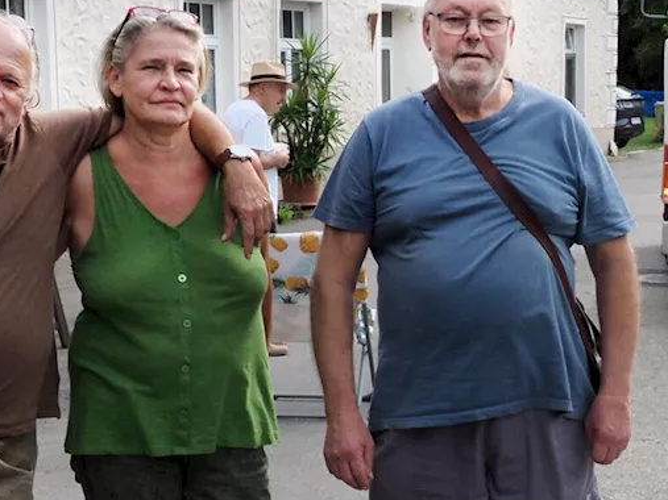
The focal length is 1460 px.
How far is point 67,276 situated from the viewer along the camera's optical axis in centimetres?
1370

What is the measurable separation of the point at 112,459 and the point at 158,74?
0.84 metres

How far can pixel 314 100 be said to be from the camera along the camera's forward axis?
62.5ft

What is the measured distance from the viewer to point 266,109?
926 cm

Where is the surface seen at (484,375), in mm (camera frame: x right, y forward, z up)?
(333, 3242, -280)

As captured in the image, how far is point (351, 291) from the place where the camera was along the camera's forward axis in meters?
3.40

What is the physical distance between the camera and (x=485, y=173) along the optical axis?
3237 mm

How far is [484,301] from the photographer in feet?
10.6

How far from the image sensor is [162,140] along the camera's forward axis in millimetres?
3296

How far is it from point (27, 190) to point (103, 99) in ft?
1.33

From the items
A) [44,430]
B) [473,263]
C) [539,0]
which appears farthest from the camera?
[539,0]

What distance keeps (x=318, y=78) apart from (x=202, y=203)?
15.9 metres

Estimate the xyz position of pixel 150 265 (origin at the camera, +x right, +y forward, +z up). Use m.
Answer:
(-0.39, 3.21, -0.03)

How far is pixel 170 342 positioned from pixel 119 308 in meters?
0.13

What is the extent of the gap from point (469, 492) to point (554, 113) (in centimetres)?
89

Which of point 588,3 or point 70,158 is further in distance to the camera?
point 588,3

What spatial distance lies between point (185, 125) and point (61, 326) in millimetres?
5651

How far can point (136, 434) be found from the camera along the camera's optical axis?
3226 millimetres

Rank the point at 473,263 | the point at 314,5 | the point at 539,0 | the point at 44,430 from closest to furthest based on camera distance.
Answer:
1. the point at 473,263
2. the point at 44,430
3. the point at 314,5
4. the point at 539,0

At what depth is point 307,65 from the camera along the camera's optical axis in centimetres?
1902

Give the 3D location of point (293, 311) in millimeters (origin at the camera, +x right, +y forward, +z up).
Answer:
(-201, 7481, -310)

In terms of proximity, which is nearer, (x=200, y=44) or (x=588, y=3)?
(x=200, y=44)
